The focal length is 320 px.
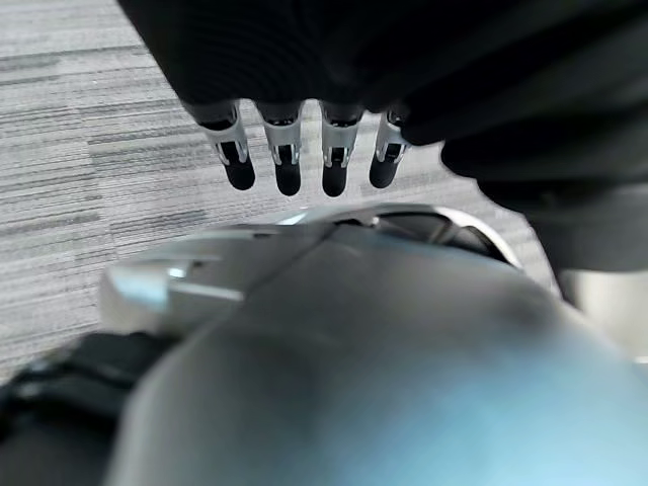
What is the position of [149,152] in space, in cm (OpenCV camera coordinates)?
(-29.8, -17.9, 52.2)

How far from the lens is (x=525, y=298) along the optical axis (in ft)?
0.37

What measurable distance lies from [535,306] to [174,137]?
580mm

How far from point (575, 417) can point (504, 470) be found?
2.7 centimetres

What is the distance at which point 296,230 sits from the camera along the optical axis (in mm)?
156

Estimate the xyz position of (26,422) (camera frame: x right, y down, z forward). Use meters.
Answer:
(-0.070, 0.037, 0.072)

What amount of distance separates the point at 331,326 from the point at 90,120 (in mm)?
601

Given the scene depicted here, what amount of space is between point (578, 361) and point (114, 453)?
0.409 feet

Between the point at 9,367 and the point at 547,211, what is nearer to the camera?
the point at 547,211

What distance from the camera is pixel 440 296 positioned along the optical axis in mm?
109

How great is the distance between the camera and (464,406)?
80mm

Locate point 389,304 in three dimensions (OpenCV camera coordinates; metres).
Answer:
(0.019, 0.014, 0.106)

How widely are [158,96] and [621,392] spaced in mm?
644

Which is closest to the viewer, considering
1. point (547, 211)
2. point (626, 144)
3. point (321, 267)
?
point (626, 144)

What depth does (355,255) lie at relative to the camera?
131mm

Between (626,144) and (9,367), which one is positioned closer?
(626,144)

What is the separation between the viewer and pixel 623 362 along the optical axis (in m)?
0.10

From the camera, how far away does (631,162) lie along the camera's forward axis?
0.220ft

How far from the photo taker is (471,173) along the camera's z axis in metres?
0.09

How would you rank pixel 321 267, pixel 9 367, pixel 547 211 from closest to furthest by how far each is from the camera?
1. pixel 547 211
2. pixel 321 267
3. pixel 9 367

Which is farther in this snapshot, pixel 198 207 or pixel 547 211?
pixel 198 207

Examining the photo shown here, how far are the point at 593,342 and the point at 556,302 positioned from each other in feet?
0.06

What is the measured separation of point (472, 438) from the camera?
7.5cm
